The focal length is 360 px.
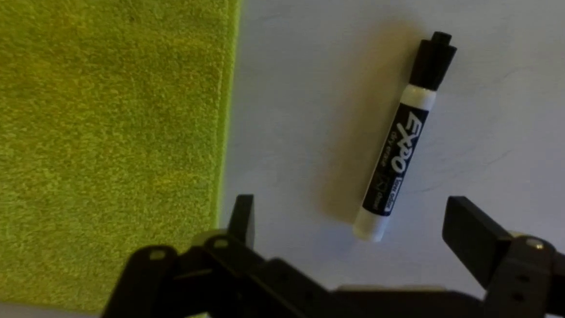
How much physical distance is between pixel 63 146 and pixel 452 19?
0.22 meters

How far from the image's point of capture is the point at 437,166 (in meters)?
0.22

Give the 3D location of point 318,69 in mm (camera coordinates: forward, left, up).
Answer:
(195, -20, 49)

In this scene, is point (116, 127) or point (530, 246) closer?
point (530, 246)

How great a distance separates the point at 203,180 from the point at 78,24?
10.3 cm

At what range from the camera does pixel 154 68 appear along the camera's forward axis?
0.615ft

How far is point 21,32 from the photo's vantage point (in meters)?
0.18

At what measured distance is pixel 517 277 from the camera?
92 millimetres

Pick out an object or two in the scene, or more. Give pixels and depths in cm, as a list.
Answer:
- black-capped Expo dry-erase marker (395, 158): 20.2 cm
- yellow-green towel (98, 127): 19.6 cm

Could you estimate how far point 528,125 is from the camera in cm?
21.5

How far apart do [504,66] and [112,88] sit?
8.55 inches

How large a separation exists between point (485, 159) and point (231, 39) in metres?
0.17

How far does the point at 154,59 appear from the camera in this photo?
18.6 centimetres

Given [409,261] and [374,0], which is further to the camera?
[409,261]

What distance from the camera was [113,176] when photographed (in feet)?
0.68

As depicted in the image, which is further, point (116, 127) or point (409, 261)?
point (409, 261)

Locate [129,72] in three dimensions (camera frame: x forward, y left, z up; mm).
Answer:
(187, 81, 46)

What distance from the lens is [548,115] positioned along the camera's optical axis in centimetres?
21.4
